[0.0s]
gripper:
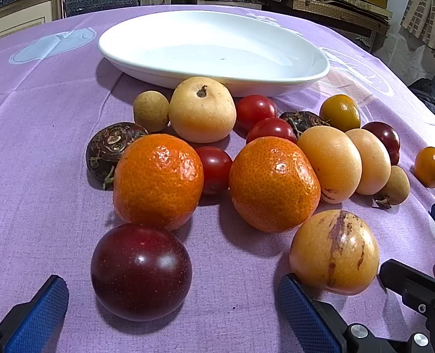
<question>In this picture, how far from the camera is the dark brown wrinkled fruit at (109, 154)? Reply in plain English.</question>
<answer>Looks like 13.1 cm.</answer>
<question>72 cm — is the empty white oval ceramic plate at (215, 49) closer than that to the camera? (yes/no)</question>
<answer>Yes.</answer>
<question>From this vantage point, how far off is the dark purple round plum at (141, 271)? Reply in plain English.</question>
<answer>Roughly 8.1 cm.</answer>
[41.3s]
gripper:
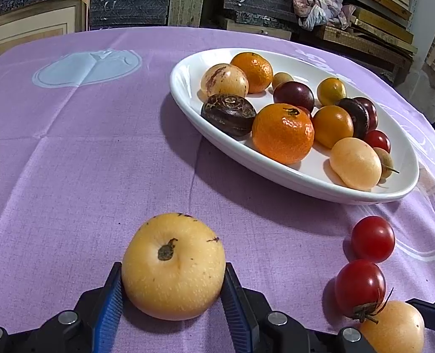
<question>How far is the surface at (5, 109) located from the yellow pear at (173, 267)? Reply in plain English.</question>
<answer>~27.9 cm</answer>
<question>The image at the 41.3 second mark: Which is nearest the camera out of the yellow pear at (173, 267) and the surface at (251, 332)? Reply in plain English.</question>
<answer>The surface at (251, 332) is closer to the camera.</answer>
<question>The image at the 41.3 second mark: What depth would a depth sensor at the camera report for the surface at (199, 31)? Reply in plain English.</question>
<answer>Its depth is about 53.0 cm.</answer>
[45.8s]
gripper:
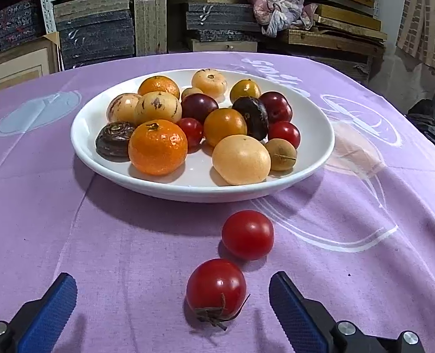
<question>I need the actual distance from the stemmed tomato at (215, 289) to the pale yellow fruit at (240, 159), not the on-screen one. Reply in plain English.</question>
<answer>The distance is about 9.6 cm.</answer>
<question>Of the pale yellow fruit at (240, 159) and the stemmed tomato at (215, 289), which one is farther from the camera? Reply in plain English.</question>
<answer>The farther one is the pale yellow fruit.</answer>
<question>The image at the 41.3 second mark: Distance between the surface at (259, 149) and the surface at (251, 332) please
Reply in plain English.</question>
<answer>Somewhere around 13.0 cm.</answer>
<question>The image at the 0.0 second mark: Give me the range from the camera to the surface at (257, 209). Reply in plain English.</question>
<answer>It's 11.3 cm away.</answer>
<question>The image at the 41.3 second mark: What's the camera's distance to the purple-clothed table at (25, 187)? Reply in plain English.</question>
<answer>14.4 cm or so.</answer>
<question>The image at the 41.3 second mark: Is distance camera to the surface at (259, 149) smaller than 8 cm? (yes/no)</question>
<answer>No.</answer>
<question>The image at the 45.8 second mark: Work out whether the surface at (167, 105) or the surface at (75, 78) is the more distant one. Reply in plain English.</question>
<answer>I think the surface at (75, 78).</answer>
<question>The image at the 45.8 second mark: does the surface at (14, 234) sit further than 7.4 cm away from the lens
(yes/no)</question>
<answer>Yes.</answer>
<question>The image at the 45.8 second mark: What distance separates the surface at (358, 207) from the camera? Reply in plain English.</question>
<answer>Roughly 20.3 cm from the viewpoint.</answer>
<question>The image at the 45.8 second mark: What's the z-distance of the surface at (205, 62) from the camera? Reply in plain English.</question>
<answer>It's 53.8 cm away.</answer>
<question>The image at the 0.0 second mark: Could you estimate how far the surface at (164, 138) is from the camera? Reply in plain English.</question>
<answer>The camera is 10.9 cm from the surface at (164, 138).</answer>
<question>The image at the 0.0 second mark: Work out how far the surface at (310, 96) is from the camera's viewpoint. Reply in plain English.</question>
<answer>About 25.7 cm from the camera.</answer>
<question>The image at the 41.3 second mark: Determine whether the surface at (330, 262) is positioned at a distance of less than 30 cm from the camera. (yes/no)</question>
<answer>Yes.</answer>
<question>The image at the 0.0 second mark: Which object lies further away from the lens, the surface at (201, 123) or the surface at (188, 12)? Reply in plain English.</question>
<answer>My answer is the surface at (188, 12).</answer>
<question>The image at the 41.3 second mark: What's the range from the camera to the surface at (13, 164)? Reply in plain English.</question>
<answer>Somewhere near 15.8 cm.</answer>
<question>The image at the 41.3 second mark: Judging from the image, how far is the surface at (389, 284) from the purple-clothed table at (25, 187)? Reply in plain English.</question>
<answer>It comes to 26.4 cm.</answer>
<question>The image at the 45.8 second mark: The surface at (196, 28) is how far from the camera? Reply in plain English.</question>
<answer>That's 115.7 cm.</answer>
